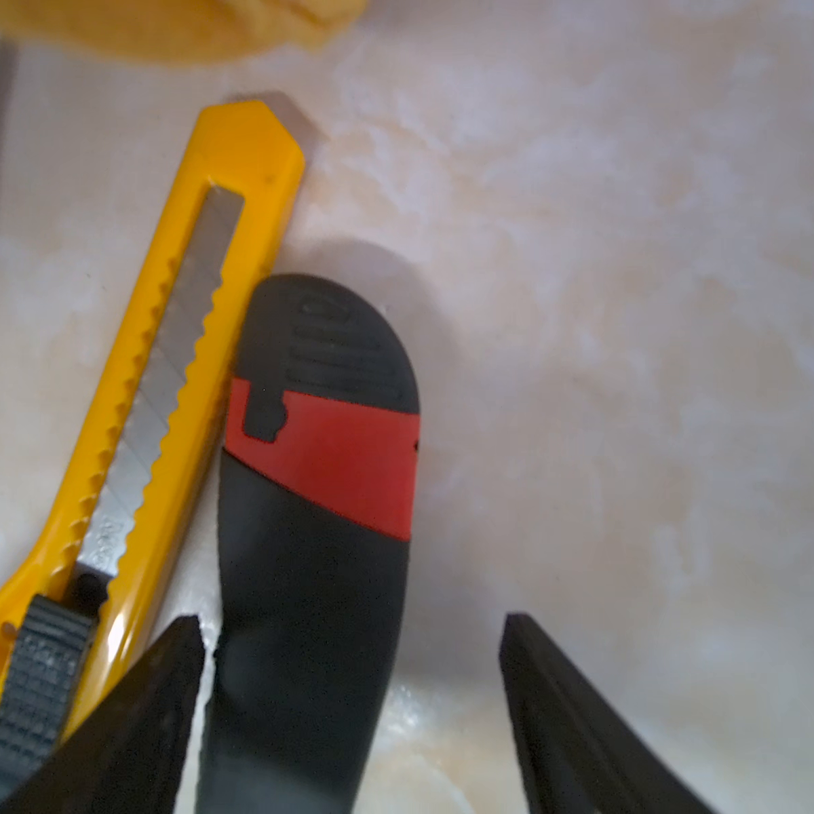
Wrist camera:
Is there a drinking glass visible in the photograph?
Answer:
No, there is no drinking glass visible in the photograph.
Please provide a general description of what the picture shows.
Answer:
The picture shows a yellow utility knife lying beside a black object with a red band on a pale mottled surface, with two dark gripper fingers at the lower edge and part of a yellow object at the top.
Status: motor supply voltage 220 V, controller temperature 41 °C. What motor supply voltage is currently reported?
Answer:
220 V.
How should I move, left or right, to get my gripper in line with the yellow knife @ 136,395? Reply in plain English.
Answer:
The lateral correction needed for the yellow knife @ 136,395 is to the left.
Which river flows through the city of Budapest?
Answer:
The Danube flows through Budapest.
